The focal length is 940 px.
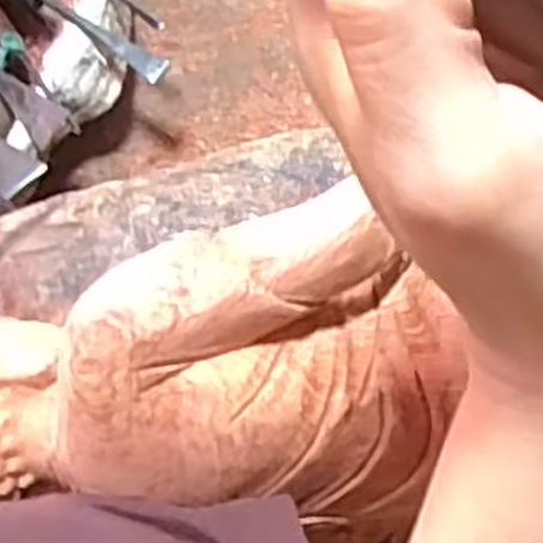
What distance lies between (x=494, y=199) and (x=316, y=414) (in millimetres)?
173

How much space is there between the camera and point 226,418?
0.291 m

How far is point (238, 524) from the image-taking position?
0.301 meters

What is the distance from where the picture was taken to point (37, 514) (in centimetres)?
28.9

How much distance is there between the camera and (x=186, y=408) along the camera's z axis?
0.290 metres

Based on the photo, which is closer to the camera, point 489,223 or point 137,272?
point 489,223

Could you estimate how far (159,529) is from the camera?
0.303 metres

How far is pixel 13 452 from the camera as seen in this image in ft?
1.096

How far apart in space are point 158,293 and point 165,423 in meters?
0.040

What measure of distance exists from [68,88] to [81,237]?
10.0cm

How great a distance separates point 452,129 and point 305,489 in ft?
0.697

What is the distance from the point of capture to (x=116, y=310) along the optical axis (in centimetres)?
28.5

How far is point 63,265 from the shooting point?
1.315ft

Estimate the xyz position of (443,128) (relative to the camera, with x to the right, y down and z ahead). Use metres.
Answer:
(0.024, -0.020, 0.126)

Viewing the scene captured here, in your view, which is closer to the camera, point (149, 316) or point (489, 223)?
point (489, 223)

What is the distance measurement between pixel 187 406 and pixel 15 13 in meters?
0.283

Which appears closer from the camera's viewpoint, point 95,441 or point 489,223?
point 489,223

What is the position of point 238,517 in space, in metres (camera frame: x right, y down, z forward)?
(-0.010, 0.077, 0.303)

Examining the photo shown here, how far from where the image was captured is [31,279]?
1.312 ft

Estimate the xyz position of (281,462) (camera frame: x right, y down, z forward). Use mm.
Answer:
(3, 60, 301)
